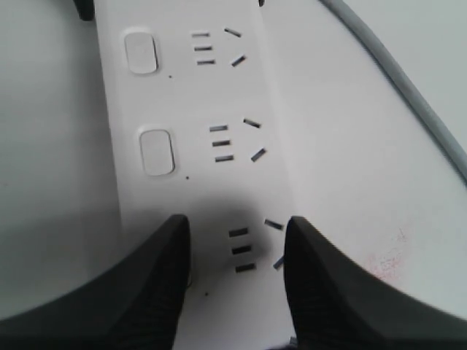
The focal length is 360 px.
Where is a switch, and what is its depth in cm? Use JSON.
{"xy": [140, 47], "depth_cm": 14.4}
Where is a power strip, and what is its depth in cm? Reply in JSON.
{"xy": [197, 145], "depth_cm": 13.9}
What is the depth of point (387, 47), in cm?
20.5
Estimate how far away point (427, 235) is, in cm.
18.4
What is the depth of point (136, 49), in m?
0.144
